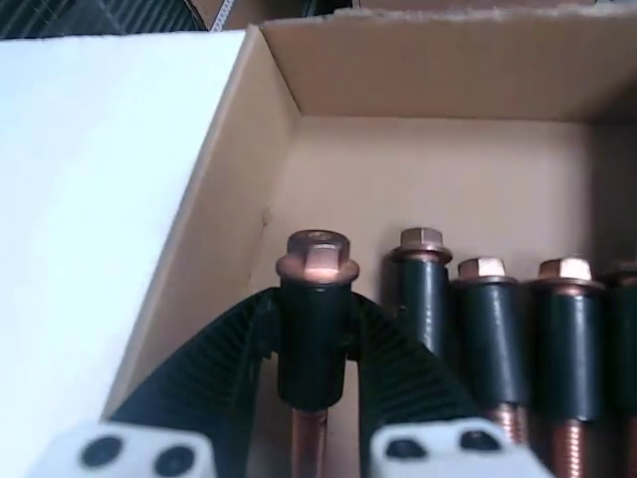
[INFO] the copper bolt at (318, 259) depth value: 11.6 cm
[INFO] estimated depth of point (536, 232): 16.3 cm
[INFO] point (370, 50) depth value: 16.3 cm
[INFO] range to point (86, 93): 26.4 cm
[INFO] range to point (505, 302): 13.7 cm
[INFO] viewer distance to point (502, 379): 12.9 cm
[INFO] Euclidean distance the copper bolt at (318, 259) to point (182, 125): 15.2 cm
